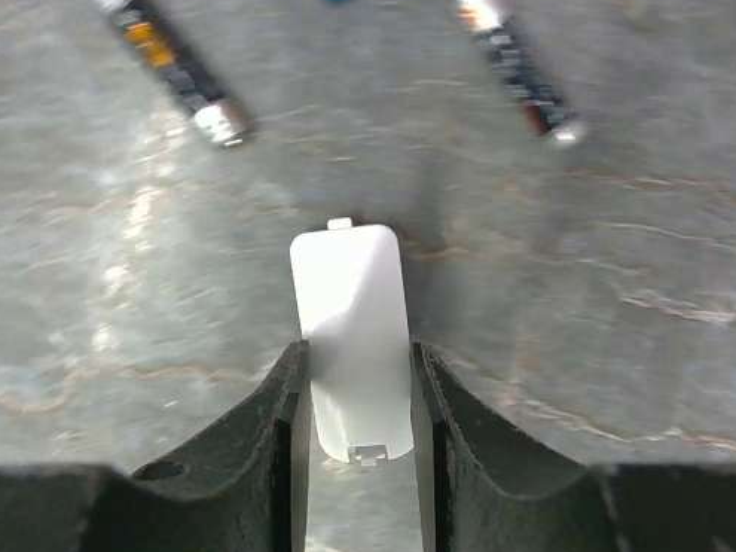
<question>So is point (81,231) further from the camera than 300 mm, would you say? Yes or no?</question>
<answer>no</answer>
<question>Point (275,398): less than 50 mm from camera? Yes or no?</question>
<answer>no</answer>
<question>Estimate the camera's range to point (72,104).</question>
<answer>145 mm</answer>
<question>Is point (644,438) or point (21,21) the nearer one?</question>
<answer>point (21,21)</answer>
